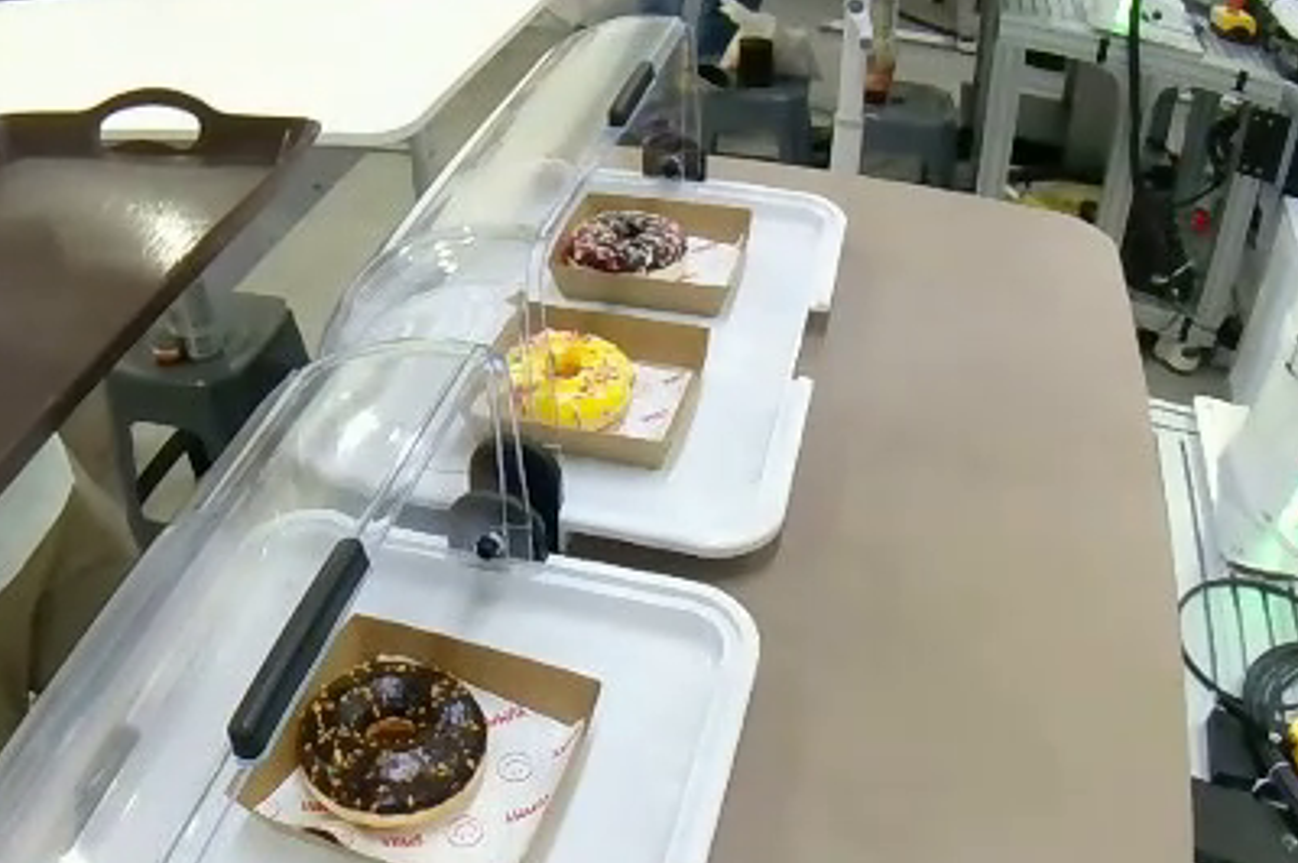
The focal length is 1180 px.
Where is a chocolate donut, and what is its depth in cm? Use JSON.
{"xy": [394, 741], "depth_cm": 56.2}
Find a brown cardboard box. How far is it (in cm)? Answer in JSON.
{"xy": [543, 686], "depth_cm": 59.4}
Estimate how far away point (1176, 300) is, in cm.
234.3
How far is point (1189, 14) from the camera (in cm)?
198.8
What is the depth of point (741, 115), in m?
2.359
